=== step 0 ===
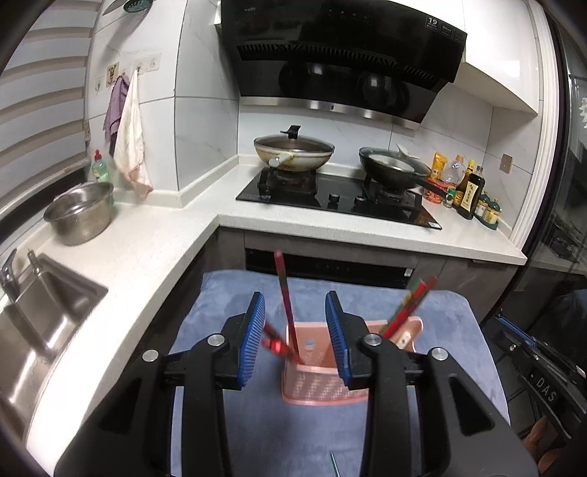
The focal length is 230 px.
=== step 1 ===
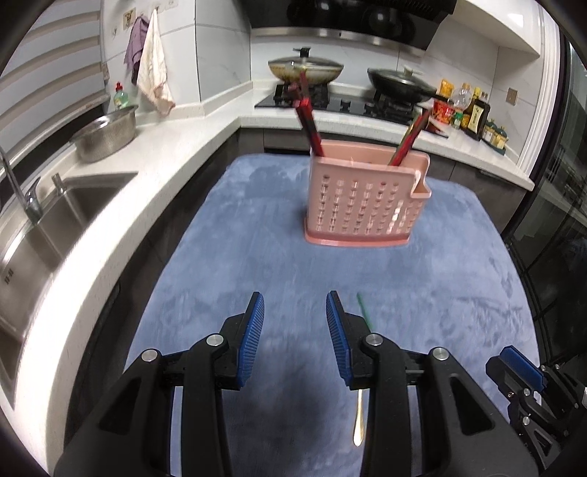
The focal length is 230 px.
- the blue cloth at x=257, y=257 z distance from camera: 34 centimeters
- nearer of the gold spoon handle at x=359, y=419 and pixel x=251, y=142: the gold spoon handle at x=359, y=419
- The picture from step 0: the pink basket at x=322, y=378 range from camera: 22 centimeters
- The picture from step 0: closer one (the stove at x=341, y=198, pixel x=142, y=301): pixel x=142, y=301
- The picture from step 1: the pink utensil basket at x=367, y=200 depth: 29 centimeters
